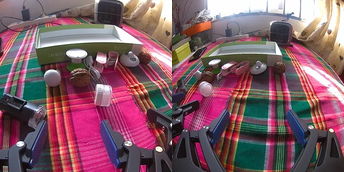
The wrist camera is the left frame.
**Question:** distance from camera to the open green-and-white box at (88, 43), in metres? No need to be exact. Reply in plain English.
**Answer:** In camera coordinates, the open green-and-white box at (88, 43) has a depth of 0.18 metres.

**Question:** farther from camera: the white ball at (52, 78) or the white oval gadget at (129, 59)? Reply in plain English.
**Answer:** Checking the white ball at (52, 78) against the white oval gadget at (129, 59), the farther from the camera turns out to be the white oval gadget.

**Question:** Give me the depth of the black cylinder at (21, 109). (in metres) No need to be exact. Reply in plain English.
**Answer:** The black cylinder at (21, 109) lies at roughly 0.12 metres from the camera.

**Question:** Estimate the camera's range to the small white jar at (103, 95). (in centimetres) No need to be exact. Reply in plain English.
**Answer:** The small white jar at (103, 95) sits 12 centimetres from the camera.

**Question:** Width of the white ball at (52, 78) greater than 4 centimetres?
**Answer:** no

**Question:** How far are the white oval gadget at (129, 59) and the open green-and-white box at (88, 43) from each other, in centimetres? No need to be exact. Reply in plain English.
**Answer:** The distance of the white oval gadget at (129, 59) from the open green-and-white box at (88, 43) is about 9 centimetres.

